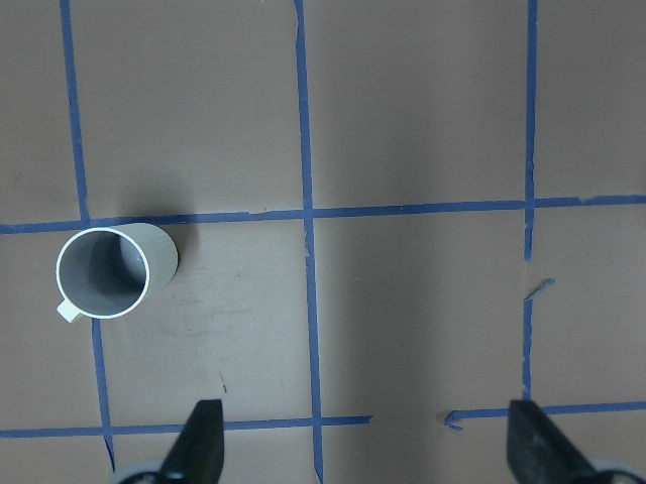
Tell me whether the cup is left or right of the end effector. Tell me briefly.
Left, as far as I can tell.
how much further forward from fingertips to the cup
Tell me briefly.
34.9 cm along the approach axis.
